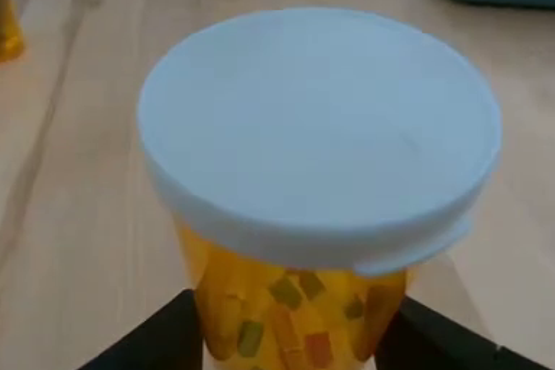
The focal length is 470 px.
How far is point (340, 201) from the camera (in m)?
0.05
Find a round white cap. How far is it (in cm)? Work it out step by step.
Pixel: (318, 116)
Edges: (138, 119), (496, 157)
Apparent size = sqrt((496 - 138)^2 + (157 - 119)^2) = 360 px
Real size: about 4.4 cm
Distance from the camera = focal length * real size / apparent size = 470 * 4.4 / 360 = 5.7 cm
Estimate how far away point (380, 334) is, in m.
0.09
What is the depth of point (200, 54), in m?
0.07
